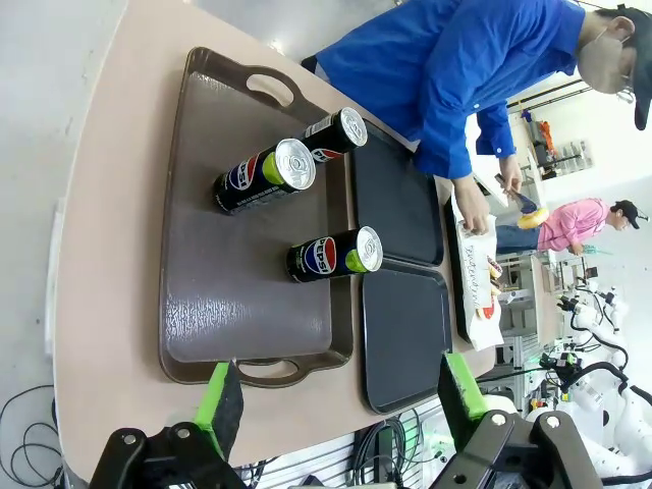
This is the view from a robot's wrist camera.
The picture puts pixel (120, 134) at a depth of 319 mm.
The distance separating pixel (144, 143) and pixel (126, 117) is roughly 35 mm.
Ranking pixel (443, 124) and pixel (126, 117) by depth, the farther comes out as pixel (443, 124).
